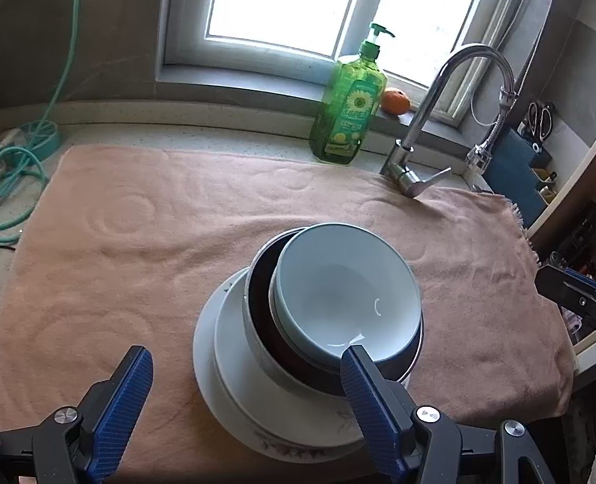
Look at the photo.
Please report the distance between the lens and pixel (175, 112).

0.538 m

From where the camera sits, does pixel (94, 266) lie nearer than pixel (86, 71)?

yes

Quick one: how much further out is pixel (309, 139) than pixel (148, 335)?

0.384 m

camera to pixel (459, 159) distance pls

0.764 m

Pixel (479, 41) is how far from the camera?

0.666 m

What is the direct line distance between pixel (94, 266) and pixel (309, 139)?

0.491 m

